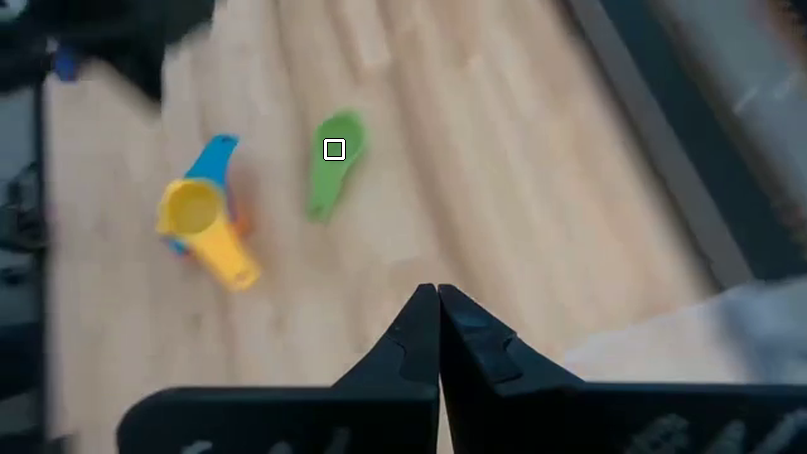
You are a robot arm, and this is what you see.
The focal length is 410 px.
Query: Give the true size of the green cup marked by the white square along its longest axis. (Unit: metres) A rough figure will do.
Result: 0.13 metres
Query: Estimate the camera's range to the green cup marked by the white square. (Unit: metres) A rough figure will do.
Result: 0.50 metres
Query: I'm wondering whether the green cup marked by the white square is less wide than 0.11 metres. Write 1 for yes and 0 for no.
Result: 1
